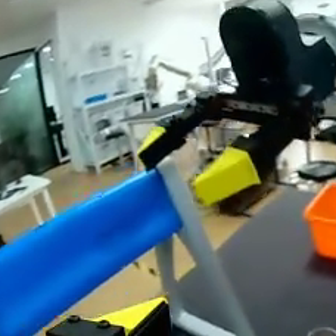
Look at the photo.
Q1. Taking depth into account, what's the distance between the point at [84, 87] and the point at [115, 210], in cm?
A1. 476.5 cm

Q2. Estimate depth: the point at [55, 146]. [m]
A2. 5.776 m

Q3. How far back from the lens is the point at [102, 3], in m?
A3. 4.666 m

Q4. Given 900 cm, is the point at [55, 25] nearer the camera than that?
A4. yes

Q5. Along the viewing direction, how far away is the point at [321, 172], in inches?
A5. 71.9 in

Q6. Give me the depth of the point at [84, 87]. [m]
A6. 4.687 m

